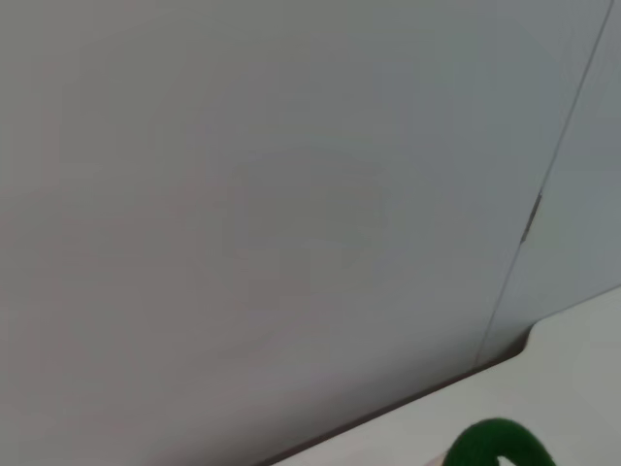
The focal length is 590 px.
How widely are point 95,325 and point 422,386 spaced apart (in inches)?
12.48

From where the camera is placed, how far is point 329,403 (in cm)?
46.1

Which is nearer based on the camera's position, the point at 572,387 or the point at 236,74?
the point at 236,74

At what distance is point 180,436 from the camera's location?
392 mm

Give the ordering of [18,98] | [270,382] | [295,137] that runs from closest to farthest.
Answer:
[18,98] → [295,137] → [270,382]

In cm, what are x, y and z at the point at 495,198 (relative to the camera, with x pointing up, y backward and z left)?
(2.6, -42.1, -13.6)

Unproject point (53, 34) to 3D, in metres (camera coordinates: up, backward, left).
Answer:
(0.074, -0.219, 0.092)

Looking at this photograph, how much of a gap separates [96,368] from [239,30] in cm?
19.1

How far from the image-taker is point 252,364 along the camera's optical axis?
387 mm

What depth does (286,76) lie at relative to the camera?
27.8 cm

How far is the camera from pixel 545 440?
45.8 centimetres

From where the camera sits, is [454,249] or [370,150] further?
[454,249]

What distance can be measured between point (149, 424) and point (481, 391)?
0.27 m

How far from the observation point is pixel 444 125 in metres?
0.35

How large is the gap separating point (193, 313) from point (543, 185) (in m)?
0.28

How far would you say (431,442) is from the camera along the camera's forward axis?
0.45m

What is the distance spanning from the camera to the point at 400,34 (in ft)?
0.98

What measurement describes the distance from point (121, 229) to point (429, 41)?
0.18 meters

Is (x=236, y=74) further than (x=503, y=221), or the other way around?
(x=503, y=221)

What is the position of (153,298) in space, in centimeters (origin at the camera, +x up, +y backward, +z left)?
(-3.3, -31.3, 7.9)

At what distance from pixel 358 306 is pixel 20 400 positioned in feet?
0.70

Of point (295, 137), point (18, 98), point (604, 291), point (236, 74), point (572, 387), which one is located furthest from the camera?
point (604, 291)

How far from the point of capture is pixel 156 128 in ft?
0.85
